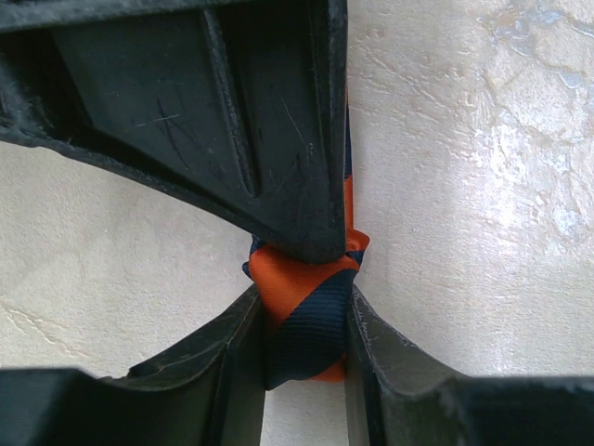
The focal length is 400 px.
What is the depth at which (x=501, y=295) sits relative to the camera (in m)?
0.145

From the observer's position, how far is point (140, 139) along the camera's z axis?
3.65 inches

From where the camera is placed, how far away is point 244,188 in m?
0.103

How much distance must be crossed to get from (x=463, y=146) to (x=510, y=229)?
36 millimetres

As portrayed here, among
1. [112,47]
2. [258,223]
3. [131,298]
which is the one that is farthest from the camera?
[131,298]

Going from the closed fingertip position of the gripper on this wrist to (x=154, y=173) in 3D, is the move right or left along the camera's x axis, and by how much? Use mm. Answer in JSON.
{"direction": "left", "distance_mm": 37}

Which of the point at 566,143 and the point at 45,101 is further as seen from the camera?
the point at 566,143

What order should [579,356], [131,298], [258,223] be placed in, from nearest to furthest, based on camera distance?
1. [258,223]
2. [579,356]
3. [131,298]

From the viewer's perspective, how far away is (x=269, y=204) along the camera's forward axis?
0.108 metres

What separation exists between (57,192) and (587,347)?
0.219 m

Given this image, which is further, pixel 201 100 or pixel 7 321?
pixel 7 321

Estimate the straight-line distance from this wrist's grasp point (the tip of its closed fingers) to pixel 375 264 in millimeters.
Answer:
28

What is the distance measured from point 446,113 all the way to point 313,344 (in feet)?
0.327

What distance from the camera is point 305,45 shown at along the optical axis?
3.19 inches

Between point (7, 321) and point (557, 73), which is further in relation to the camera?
point (7, 321)

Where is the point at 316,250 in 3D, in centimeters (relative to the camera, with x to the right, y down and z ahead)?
(0.6, 0.8, 12.0)

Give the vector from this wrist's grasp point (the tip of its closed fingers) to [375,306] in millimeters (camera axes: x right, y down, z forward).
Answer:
(26, 7, 4)

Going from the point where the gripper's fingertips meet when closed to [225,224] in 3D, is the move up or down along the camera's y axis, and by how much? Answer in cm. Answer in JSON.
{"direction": "up", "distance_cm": 2.4}

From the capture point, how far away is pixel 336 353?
0.119m

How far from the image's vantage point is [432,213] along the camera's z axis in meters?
0.150

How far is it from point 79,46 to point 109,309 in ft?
0.389

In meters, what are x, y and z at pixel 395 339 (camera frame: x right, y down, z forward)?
(0.023, 0.027, 0.090)

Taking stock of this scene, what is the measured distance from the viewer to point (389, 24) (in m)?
0.156

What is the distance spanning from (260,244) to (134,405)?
8.7 cm

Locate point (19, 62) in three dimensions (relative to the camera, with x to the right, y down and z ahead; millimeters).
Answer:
(-50, -29, 76)

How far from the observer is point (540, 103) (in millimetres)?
145

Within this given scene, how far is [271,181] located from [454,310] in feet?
0.299
